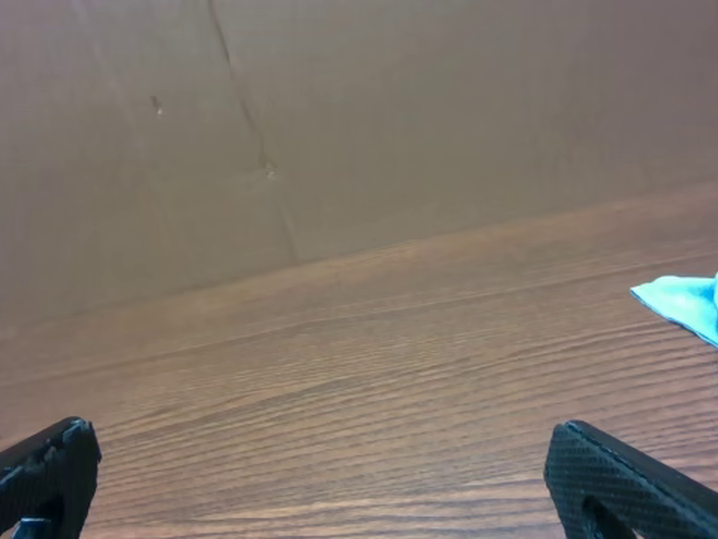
Depth reading at the point at <0, 84>?
[A] 0.53m [B] 1.16m [C] 0.24m
A
In terms of distance from the camera, does the point at <258, 517> exceed the point at <65, 288>?
[A] Yes [B] No
B
depth of the point at <391, 253>
[A] 0.31m [B] 0.61m
B
Depth estimate for the point at <27, 122>, please.
[A] 0.55m [B] 1.12m
A
Depth of the point at <365, 144> from the viewer?
[A] 1.26m [B] 0.58m [C] 6.01m [D] 2.75m
B
Camera-to-point at <317, 108> range?
[A] 0.38m [B] 0.81m [C] 1.19m [D] 0.55m
D
how far the point at <0, 84> from the point at <365, 144>
[A] 0.65m [B] 0.43m
B
